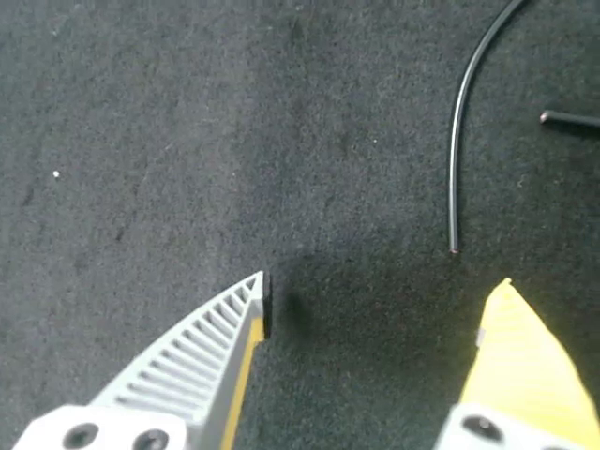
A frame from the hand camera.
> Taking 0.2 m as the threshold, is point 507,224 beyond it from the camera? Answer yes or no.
no
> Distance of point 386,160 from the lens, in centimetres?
13.8 cm
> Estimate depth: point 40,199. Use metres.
0.157 m
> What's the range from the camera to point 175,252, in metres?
0.149 m
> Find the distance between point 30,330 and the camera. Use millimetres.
158 mm
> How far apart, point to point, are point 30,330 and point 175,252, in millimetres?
64 mm
